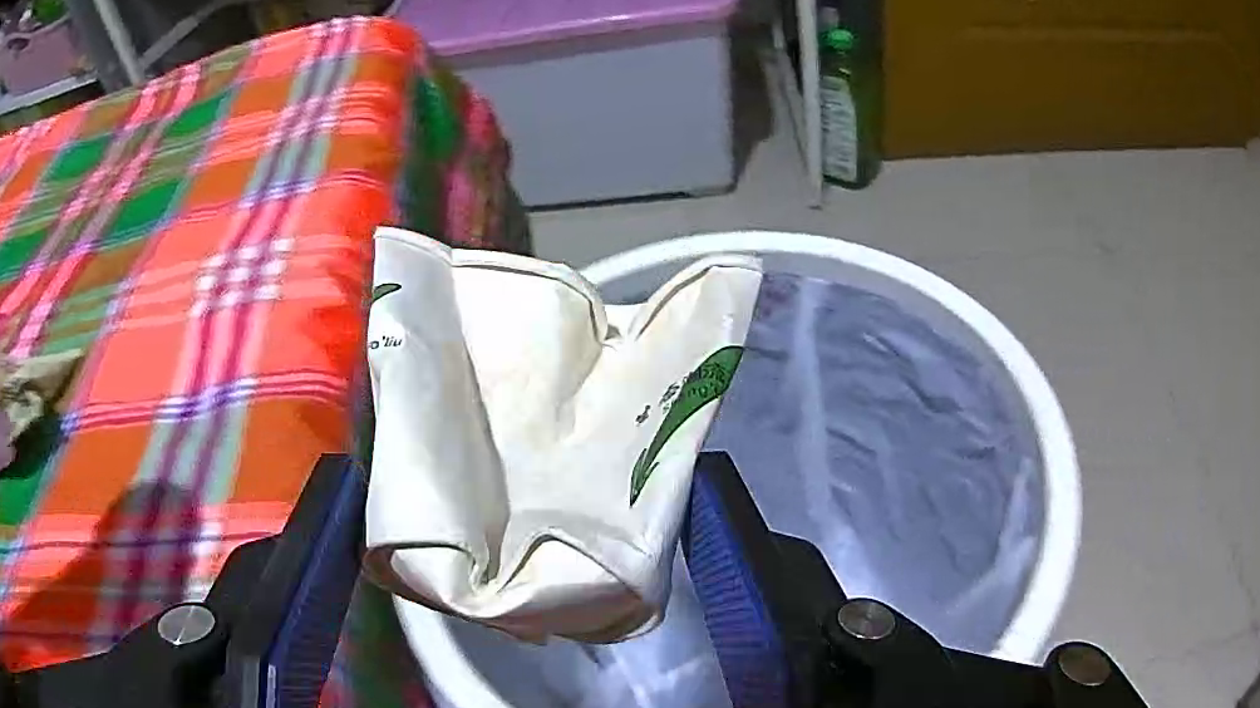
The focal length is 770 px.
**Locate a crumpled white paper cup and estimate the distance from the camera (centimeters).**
(549, 429), 12.4 cm

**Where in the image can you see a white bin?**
(1025, 367)

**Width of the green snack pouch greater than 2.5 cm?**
no green snack pouch in this image

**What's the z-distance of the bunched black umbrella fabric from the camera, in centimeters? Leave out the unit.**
not visible

